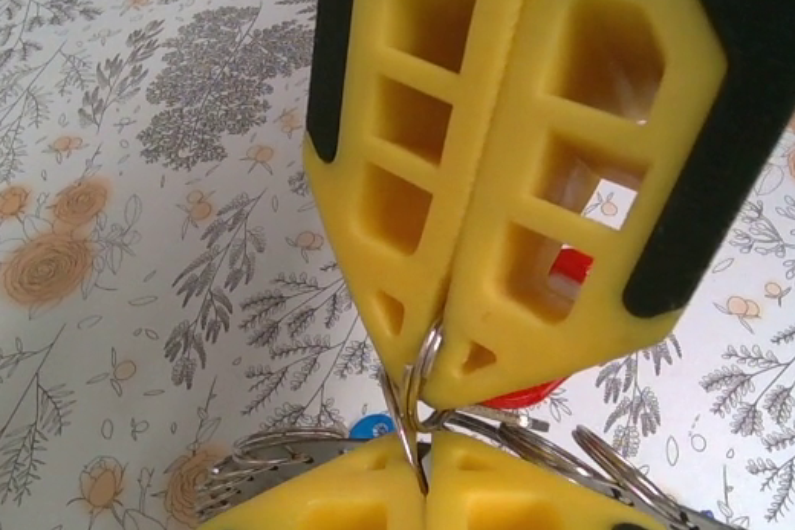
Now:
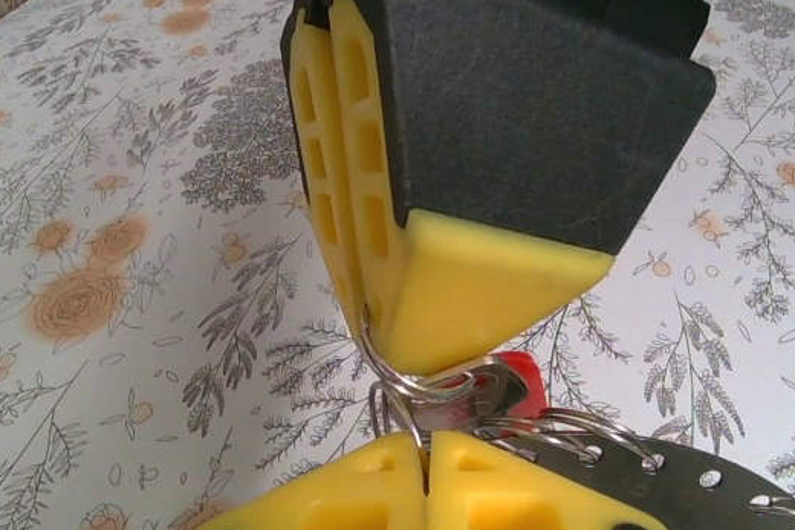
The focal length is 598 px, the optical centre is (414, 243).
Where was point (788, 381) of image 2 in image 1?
[719, 306]
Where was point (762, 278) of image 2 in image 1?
hidden
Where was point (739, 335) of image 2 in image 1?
hidden
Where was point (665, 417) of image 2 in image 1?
hidden
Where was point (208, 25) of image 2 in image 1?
out of view
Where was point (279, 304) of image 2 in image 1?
[249, 259]
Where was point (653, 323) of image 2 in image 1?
hidden
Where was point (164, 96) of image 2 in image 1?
[110, 50]
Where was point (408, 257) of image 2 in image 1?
moved
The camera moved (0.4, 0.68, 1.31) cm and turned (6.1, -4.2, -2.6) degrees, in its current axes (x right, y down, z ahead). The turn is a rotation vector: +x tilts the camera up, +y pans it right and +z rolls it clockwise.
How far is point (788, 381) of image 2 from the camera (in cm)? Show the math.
In image 1: (719, 306)
Lens distortion: small
Corrected for the turn = (719, 306) rotated by (-6.1, 4.2, 2.6) degrees = (778, 391)
Disparity in x = 778 - 788 = -10 px
Pixels from centre = 778 - 414 = 364 px
Depth = (focal length * move right - pixels from centre * move ahead) / disparity = (598 * 0.4 - 364 * 1.31) / (-10) = (239.2 - 476.84) / (-10) = -237.64 / (-10) = 23.8 cm
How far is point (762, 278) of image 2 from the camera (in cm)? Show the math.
In image 1: hidden, so can't triangulate
Depth by eye: about 27.0 cm
